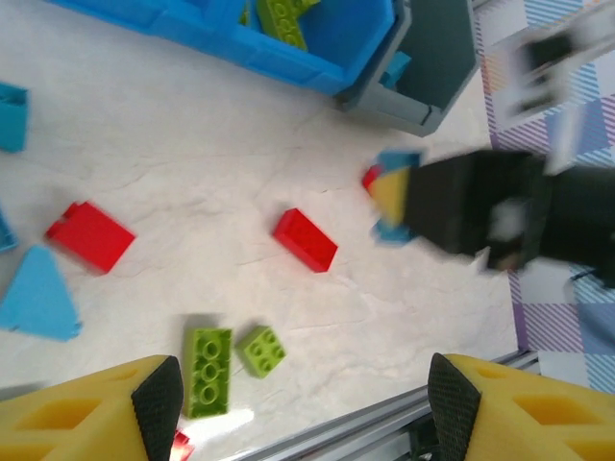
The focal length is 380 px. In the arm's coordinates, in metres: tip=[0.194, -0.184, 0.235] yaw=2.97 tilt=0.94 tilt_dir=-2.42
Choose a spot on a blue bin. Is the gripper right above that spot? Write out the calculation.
Blue bin: at (344, 31)
Spot straight below the gripper: (92, 340)
Gap right in the picture ≈ 0.179 m
Gap up in the picture ≈ 0.295 m
Picture right, in the arm's axes = (cos(yaw), sin(yaw)) = (cos(2.97), sin(2.97)) = (-0.985, 0.171)
Picture up, in the arm's axes = (-sin(yaw), cos(yaw)) = (-0.171, -0.985)
Move = gap right × picture right + gap up × picture up = 0.179 × (-0.985, 0.171) + 0.295 × (-0.171, -0.985) = (-0.227, -0.260) m
New position = tip + move = (0.194, -0.184) + (-0.227, -0.260) = (-0.033, -0.444) m
Distance to move = √((-0.227)² + (-0.260)²) = 0.345 m
Lined up (within 0.02 m)? 0.345 ≥ 0.02, so no
